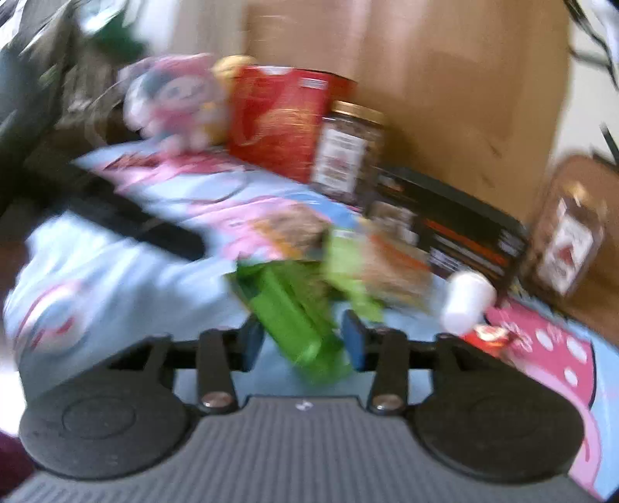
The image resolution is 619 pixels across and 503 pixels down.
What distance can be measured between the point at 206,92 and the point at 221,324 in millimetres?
467

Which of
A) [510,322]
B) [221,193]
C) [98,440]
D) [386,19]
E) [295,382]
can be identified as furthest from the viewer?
[386,19]

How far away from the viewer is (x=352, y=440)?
0.045m

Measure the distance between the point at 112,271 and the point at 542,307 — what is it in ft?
1.556

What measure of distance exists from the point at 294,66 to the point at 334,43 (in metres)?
0.109

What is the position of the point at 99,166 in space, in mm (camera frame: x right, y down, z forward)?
(-335, -136, 377)

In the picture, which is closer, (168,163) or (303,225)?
(303,225)

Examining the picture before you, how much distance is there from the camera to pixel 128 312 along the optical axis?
0.167 meters

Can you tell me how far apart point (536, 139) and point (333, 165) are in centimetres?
35.5

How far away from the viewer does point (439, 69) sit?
0.388 metres

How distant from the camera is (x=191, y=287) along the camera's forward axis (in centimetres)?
20.2

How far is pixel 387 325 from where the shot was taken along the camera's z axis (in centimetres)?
20.5

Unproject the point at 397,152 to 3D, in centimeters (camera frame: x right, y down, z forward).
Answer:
(17.6, -17.9, 49.2)

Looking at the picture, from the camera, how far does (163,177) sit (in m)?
0.372

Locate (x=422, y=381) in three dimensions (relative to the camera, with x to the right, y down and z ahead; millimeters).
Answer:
(73, 80, 150)

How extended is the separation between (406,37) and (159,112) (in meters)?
0.464

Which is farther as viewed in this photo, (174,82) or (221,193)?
(174,82)

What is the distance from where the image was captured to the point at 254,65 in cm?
44.8

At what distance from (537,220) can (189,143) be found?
0.650 meters

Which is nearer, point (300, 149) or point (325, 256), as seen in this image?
point (325, 256)

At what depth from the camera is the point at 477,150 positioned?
15.94 inches

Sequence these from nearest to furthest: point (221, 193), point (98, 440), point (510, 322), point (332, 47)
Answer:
point (98, 440)
point (510, 322)
point (221, 193)
point (332, 47)

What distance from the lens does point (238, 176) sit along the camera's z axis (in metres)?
0.432
